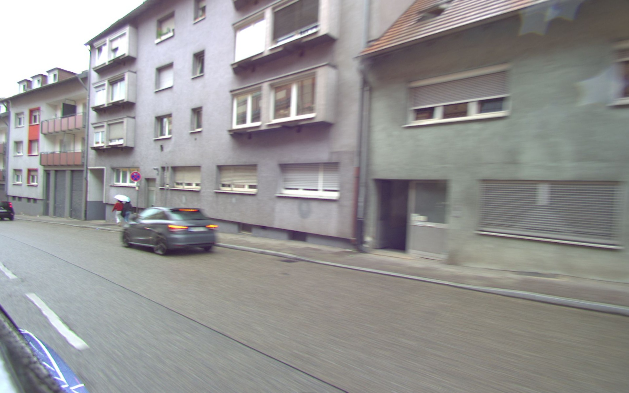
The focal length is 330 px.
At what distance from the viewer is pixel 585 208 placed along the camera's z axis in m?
6.46

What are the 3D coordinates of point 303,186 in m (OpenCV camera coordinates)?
(-0.22, -0.31, 11.91)

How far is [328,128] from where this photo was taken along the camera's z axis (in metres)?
10.8

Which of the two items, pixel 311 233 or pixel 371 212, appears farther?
pixel 311 233

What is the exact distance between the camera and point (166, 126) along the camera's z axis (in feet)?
61.0

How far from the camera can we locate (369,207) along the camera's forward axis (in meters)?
9.74

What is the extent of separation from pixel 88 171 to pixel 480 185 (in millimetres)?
26776

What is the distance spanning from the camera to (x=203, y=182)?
51.8 ft

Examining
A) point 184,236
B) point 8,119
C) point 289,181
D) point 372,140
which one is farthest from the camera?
point 8,119

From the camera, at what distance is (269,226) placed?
1267cm

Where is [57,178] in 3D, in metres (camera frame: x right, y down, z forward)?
(-21.76, -1.42, 28.15)

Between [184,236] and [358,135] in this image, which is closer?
[184,236]

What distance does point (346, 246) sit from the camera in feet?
34.1

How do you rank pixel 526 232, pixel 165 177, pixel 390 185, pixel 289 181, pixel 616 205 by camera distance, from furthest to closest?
pixel 165 177, pixel 289 181, pixel 390 185, pixel 526 232, pixel 616 205

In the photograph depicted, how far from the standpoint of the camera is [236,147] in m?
14.2

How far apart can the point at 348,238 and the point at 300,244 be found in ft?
5.61

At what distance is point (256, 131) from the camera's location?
1296cm

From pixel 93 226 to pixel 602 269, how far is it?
2315 cm

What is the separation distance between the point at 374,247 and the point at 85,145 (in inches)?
1090

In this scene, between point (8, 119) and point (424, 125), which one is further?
point (8, 119)

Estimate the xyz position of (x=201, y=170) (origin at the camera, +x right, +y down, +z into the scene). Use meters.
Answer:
(-5.26, -1.18, 15.87)

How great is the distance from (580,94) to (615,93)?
510 mm

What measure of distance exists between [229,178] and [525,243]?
1148 cm
